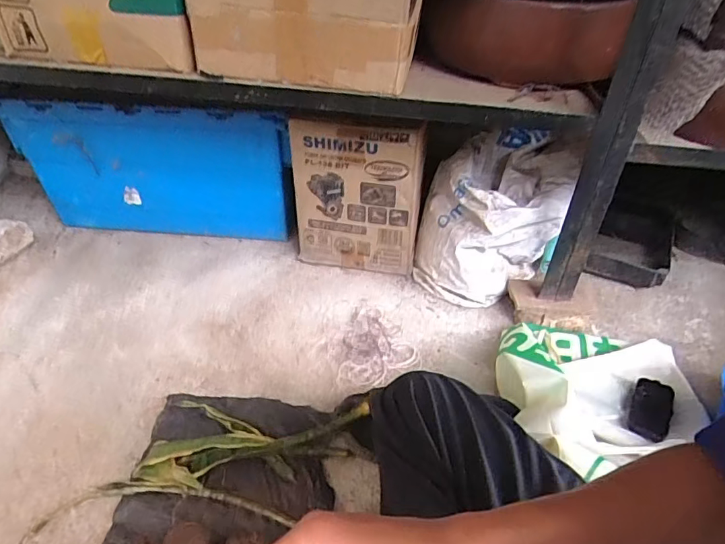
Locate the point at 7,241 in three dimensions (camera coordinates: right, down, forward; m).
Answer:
(-0.754, -0.065, 1.041)

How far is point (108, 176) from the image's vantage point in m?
1.033

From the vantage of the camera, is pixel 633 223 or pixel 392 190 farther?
pixel 633 223

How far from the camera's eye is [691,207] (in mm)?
1078

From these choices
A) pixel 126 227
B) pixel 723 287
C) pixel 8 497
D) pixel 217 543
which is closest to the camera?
pixel 217 543

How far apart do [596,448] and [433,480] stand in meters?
0.241

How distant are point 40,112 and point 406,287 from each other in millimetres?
773

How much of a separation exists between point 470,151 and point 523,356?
0.389 metres

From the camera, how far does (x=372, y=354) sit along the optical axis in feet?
2.740

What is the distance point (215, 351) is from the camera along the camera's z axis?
2.830ft

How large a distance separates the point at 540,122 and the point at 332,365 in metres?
0.497

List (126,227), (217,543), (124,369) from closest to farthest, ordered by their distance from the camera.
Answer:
(217,543), (124,369), (126,227)

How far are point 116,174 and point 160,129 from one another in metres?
0.174

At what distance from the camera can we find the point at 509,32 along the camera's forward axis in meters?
0.705

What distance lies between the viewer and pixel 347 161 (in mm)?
865

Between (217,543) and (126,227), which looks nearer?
(217,543)

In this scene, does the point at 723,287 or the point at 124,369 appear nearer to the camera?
the point at 124,369

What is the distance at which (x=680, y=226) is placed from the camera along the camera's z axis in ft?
3.543

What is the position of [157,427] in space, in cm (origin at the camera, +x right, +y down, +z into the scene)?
(-31.4, 23.8, 75.0)

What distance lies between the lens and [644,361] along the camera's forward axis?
813mm

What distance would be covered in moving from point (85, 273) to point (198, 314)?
0.288 metres

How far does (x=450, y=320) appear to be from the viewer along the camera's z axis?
90.2 centimetres

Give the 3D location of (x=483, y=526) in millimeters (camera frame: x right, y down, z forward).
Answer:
(70, 146, 281)
